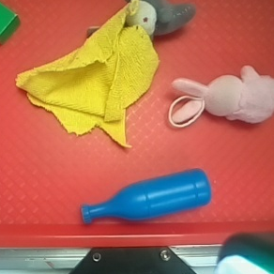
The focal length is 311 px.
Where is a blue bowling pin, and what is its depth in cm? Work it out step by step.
Location: (149, 196)
Endpoints: (82, 215), (210, 185)
Span in the image = √((210 − 82)² + (215 − 185)²) = 131 px
Actual span ≈ 11.1 cm
Distance from the camera = focal length × actual span / span in the image = 311 × 11.1 / 131 = 26.4 cm
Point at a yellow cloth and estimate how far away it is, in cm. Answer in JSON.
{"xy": [93, 81], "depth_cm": 26.6}
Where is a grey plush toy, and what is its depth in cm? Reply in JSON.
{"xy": [163, 7], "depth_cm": 25.4}
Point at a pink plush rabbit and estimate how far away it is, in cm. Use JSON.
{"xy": [234, 96], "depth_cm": 25.9}
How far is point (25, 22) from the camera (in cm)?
28.9
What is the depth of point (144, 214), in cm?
25.8
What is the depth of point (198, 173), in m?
0.262
